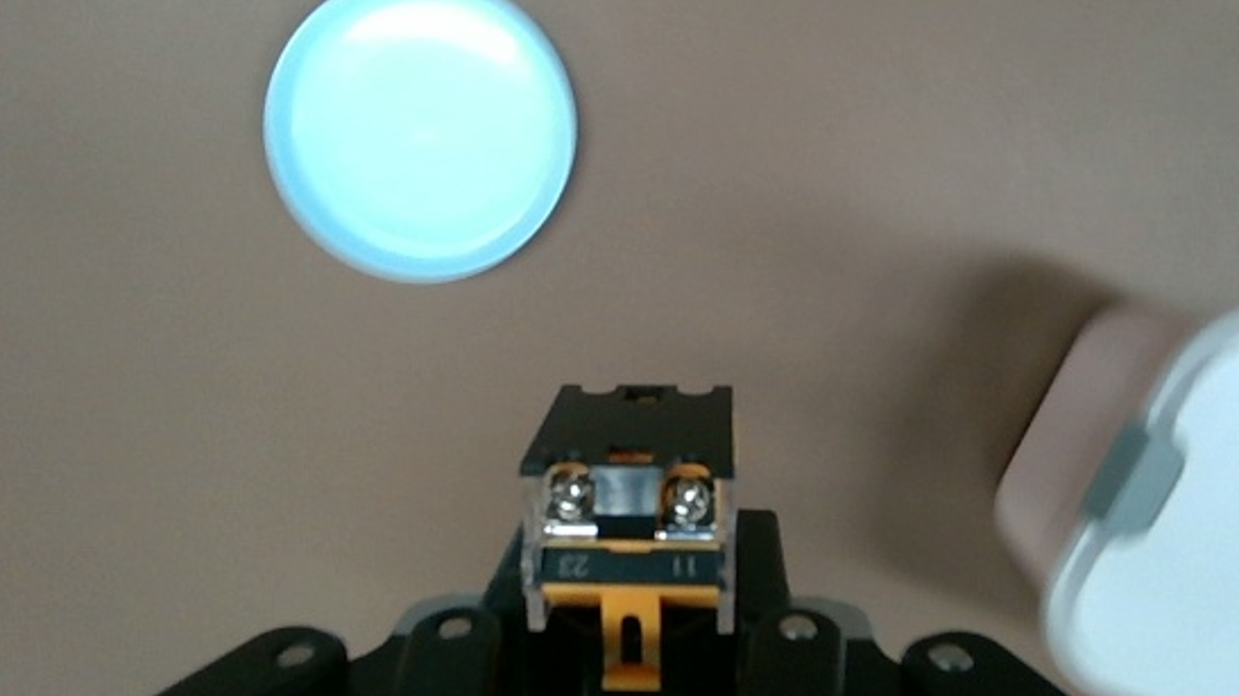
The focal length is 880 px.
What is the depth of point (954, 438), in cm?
62.8
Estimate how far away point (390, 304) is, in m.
0.575
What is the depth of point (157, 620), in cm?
59.7
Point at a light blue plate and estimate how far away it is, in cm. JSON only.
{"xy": [420, 100], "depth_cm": 55.1}
